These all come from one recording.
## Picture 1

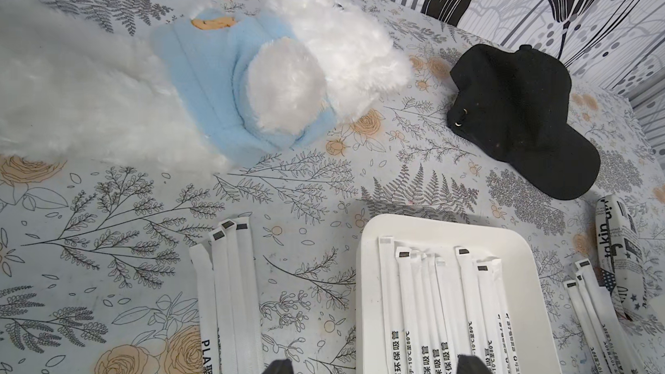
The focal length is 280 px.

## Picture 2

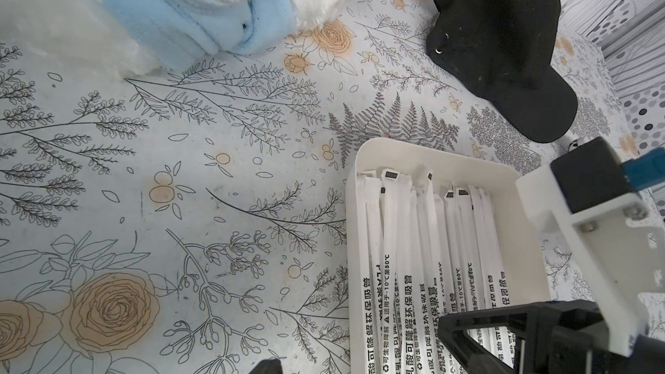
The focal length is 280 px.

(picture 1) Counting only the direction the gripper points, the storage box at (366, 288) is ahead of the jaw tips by 0.133 m.
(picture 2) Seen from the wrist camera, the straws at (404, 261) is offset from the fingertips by 0.027 m right.
